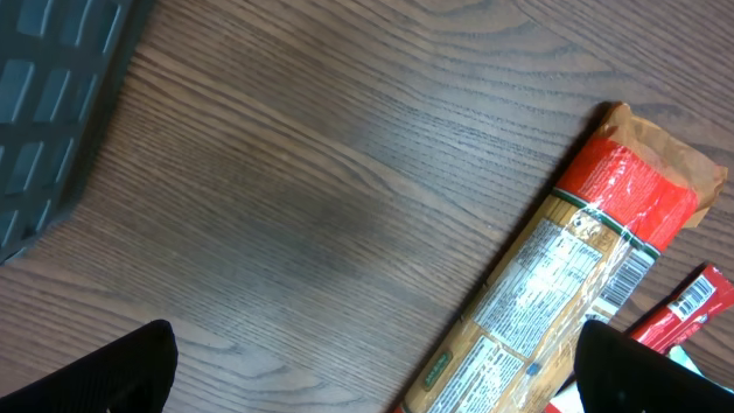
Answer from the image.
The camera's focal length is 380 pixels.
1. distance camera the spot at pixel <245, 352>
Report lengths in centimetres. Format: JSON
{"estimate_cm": 27.4}
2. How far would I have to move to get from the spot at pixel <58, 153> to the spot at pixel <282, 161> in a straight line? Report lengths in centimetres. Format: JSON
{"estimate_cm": 11.7}
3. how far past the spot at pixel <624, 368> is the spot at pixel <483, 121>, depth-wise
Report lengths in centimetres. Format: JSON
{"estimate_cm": 17.4}
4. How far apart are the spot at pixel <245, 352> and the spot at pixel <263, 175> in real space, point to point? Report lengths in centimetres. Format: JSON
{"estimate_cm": 13.0}
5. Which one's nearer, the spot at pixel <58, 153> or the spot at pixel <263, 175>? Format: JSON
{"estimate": "spot at pixel <58, 153>"}
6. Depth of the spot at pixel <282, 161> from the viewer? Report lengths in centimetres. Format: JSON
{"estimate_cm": 24.7}
